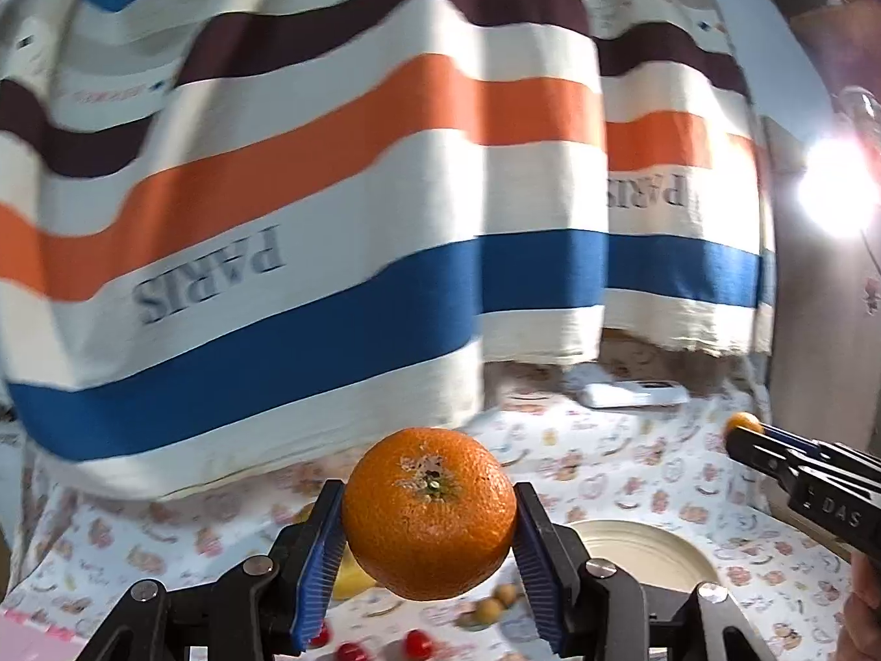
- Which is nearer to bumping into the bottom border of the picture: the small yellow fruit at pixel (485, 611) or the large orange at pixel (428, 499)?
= the small yellow fruit
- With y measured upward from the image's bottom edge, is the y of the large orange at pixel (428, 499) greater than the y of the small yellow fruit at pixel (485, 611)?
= yes
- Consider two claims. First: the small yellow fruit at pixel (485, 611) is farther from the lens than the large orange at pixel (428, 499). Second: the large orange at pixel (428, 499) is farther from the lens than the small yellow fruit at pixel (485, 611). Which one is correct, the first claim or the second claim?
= the first claim
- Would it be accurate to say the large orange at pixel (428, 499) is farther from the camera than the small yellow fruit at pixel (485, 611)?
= no
